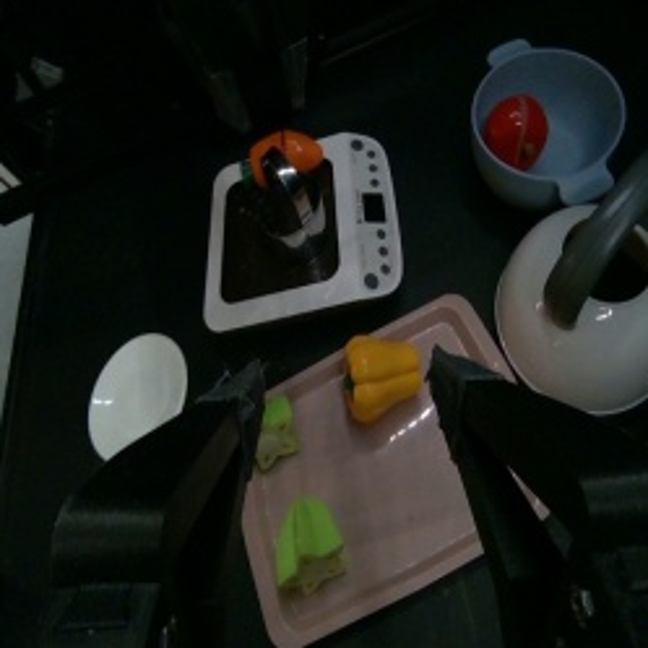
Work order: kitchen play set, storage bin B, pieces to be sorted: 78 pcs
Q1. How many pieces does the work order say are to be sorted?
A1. 78 pcs

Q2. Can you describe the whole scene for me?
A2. A gripper is held over a dark surface set with toy-like kitchen items. There is a pink tray with yellow and green pieces on it, a white appliance with a small display and buttons, and a white dish. On the right are a blue-grey container with something red inside and a rounded white object with a grey handle.

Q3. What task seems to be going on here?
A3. The gripper seems to be reaching for the yellow pepper-like item, probably to pick it up.

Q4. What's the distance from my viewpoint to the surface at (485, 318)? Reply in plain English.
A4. Estimated at 338 millimeters.

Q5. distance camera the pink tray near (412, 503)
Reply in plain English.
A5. About 295 millimeters from the camera.

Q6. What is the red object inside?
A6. The red object is in the blue-grey bowl-like container.

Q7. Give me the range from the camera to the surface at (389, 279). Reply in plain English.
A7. The camera is 347 millimeters from the surface at (389, 279).

